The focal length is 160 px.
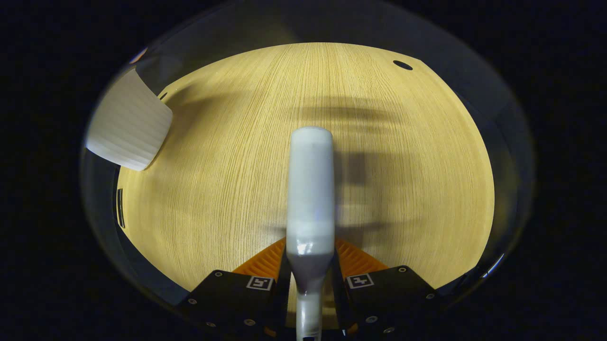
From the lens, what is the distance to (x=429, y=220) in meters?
0.13

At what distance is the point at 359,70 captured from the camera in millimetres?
200

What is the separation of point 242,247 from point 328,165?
0.14 meters

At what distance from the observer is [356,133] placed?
16.6 cm

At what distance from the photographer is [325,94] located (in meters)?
0.19

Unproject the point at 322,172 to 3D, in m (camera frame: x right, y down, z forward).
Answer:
(0.013, -0.002, 0.112)

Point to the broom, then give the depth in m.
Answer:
(310, 189), 0.109 m

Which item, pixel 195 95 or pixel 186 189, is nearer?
pixel 186 189

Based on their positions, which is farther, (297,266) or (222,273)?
(297,266)

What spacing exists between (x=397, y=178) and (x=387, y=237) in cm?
7.5

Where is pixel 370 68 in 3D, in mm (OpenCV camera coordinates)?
(125, -229, 201)

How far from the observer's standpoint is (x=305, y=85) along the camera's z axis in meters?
0.20

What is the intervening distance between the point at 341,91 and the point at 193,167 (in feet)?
0.81

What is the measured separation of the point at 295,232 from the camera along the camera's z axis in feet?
0.34

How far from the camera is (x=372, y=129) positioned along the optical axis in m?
0.17

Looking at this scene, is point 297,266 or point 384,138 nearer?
point 297,266

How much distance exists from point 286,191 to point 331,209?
6.3 cm

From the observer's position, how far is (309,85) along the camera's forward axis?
194 mm
